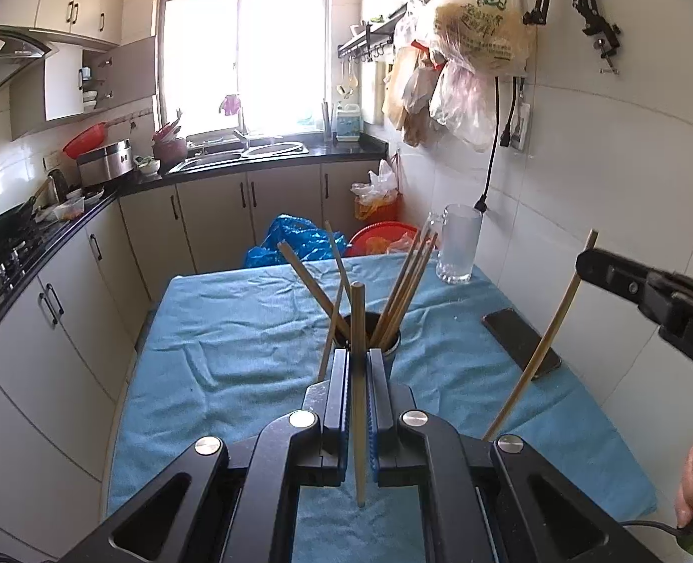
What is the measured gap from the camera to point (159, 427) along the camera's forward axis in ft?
1.069

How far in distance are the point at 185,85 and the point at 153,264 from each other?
118.4 centimetres

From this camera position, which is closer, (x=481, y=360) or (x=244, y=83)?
(x=481, y=360)

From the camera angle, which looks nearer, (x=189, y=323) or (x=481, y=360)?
(x=481, y=360)

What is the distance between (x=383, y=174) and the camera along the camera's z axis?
1277 millimetres

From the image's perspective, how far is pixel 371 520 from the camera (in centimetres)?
25.1

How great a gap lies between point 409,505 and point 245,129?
2.051 metres

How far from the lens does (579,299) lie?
50.5cm

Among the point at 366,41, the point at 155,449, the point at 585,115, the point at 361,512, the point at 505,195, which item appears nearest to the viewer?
the point at 361,512

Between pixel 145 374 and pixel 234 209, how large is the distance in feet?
3.879

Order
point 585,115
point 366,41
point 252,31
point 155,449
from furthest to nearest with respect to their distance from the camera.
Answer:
point 252,31 → point 366,41 → point 585,115 → point 155,449

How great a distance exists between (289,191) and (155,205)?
0.713 m

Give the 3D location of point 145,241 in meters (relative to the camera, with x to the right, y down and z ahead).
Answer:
(-1.092, -0.211, 1.394)

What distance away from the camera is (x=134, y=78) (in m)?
1.273

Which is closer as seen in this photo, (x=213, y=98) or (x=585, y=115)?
(x=585, y=115)

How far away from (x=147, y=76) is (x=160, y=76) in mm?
106

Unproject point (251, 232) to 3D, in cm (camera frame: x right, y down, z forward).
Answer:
(-49.4, -25.1, 152.9)

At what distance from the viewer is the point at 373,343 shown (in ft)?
1.237

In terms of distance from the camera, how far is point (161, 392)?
377mm

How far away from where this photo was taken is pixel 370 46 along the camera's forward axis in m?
1.195

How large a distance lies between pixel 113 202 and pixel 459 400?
1.645 m

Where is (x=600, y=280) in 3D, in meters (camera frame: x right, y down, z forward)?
(0.131, 0.000, 0.119)

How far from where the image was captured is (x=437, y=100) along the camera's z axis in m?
0.672
